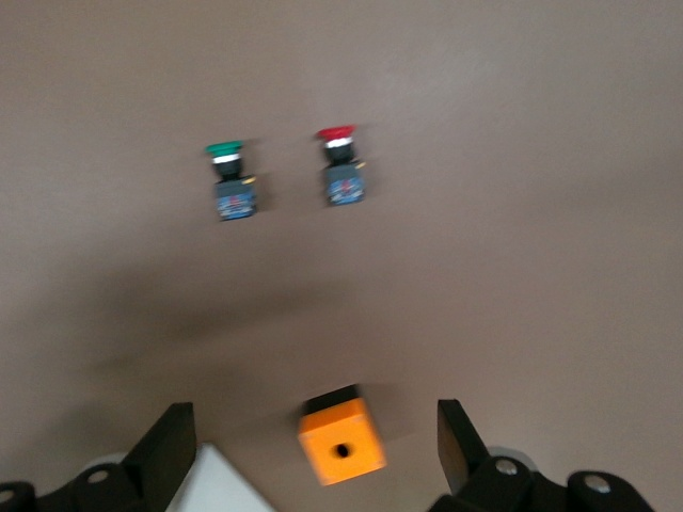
Pixel [598, 143] sits 0.448 m from the camera.
From the viewpoint of this photo, pixel [196, 134] is 0.441 m away.
With pixel [224, 69] set to zero depth, pixel [413, 294] sits at 0.068 m.
In the real scene, pixel [598, 143] and pixel [413, 294] are separated by 0.262 m, point to point.
The picture puts pixel [322, 19] at a depth of 0.413 m.
The picture puts pixel [363, 196] at a depth of 0.459 m.
Taking depth into account, pixel [363, 196] and pixel [196, 134] are 0.191 m apart.
